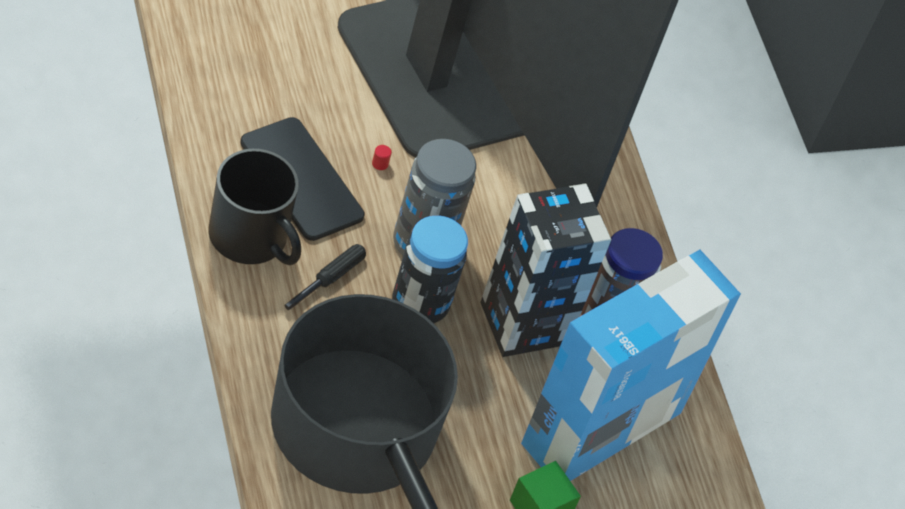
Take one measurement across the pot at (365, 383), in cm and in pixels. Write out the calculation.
True size ≈ 19.2 cm
Endpoints: (349, 492), (379, 296)
Size in the image = √((379 − 349)² + (492 − 296)²) = 198 px
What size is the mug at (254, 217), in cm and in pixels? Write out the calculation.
True size ≈ 11.7 cm
Endpoints: (254, 148), (254, 264)
Size in the image = 264 − 148 = 116 px
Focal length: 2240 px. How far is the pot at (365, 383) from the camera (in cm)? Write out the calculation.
Depth = focal length × true size / size in the image = 2240 × 19.2 / 198 = 217.2 cm
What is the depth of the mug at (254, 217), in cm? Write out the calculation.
Depth = focal length × true size / size in the image = 2240 × 11.7 / 116 = 225.9 cm
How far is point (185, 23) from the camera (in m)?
2.458
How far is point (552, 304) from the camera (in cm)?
221.8
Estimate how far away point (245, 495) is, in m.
2.125
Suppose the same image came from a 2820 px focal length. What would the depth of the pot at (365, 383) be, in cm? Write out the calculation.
Depth = focal length × true size / size in the image = 2820 × 19.2 / 198 = 273.5 cm
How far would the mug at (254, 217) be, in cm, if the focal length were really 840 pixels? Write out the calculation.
Depth = focal length × true size / size in the image = 840 × 11.7 / 116 = 84.7 cm
